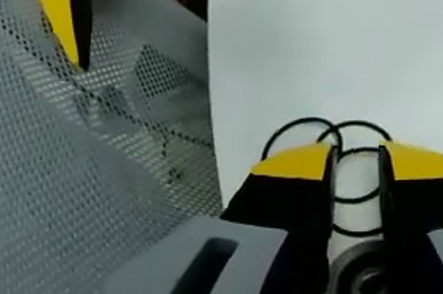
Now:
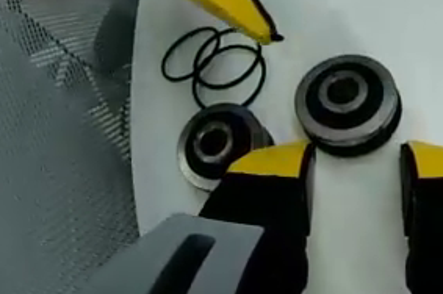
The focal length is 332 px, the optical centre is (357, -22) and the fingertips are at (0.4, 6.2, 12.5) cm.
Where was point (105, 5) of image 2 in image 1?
[137, 37]
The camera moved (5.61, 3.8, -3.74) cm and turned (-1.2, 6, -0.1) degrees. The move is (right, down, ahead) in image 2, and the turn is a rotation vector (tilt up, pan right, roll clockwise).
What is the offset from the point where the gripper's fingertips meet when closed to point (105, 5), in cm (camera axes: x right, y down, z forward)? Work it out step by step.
Match in image 1: (137, 37)
Lens distortion: too large to triangulate
Depth ≈ 22.3 cm
Right of the camera ≈ -21.5 cm
Down from the camera ≈ 2.3 cm
From the fingertips = (right, down, depth) - fingertips = (-21.5, 2.3, 22.3) - (0.4, 6.2, 12.5) = (-21.9, -3.9, 9.8) cm
Would the fingertips close on that exact spot? no
